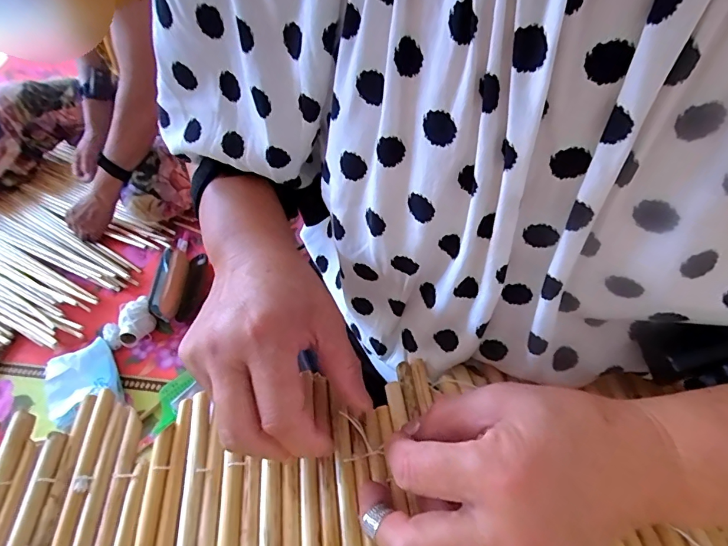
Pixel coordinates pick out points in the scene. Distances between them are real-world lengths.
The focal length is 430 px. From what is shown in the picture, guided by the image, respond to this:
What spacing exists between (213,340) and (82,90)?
1281 mm

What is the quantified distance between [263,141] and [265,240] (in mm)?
60

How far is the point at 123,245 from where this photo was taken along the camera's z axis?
38.60 inches

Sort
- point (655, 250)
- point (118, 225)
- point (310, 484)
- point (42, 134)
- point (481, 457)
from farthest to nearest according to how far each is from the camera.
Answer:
1. point (42, 134)
2. point (118, 225)
3. point (310, 484)
4. point (655, 250)
5. point (481, 457)

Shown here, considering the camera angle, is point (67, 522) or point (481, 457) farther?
point (67, 522)

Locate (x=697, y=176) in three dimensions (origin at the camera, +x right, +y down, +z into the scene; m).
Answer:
(0.134, -0.039, 0.173)

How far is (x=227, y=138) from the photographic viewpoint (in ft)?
0.888

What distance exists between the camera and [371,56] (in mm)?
197

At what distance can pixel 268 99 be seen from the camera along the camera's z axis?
241mm

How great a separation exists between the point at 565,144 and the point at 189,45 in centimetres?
21.2

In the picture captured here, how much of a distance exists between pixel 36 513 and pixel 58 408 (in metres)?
0.603

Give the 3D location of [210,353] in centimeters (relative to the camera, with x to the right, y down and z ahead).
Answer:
(-7.4, 3.9, 20.9)

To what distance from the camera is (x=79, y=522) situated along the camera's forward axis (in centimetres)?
21.1

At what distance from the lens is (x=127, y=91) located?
0.844 m

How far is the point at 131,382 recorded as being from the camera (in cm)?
76.7

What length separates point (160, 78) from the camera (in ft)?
0.895

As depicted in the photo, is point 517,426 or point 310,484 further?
point 310,484

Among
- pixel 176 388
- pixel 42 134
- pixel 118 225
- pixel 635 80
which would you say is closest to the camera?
pixel 635 80

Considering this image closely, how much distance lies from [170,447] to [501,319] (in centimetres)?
20.3

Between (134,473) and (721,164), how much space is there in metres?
0.305

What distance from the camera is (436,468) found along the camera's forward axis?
0.180 meters

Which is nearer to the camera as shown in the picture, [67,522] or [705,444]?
[705,444]

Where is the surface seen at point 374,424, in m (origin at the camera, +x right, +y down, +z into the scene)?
(0.006, 0.090, 0.256)
